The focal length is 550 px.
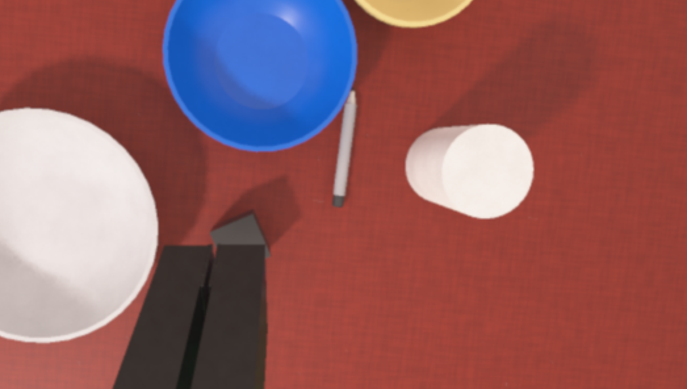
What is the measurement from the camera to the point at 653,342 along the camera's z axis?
0.456 meters

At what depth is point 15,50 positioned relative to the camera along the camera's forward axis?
1.206 feet

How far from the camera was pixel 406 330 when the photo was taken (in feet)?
1.398

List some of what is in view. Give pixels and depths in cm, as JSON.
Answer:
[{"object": "block", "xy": [241, 231], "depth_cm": 37.0}, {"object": "bowl", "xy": [259, 51], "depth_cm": 38.7}, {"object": "pen", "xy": [344, 150], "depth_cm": 39.8}, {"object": "cylinder", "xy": [470, 168], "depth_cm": 33.2}]

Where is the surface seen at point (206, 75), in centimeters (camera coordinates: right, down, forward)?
(-9.5, -8.2, 37.9)

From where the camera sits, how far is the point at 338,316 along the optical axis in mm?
418

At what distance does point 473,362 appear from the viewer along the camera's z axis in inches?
17.18

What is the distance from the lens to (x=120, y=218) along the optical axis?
38.2 cm

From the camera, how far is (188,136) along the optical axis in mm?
390

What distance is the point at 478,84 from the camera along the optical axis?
0.416 m

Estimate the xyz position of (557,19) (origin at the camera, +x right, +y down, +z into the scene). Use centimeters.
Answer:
(15.5, -12.8, 41.9)
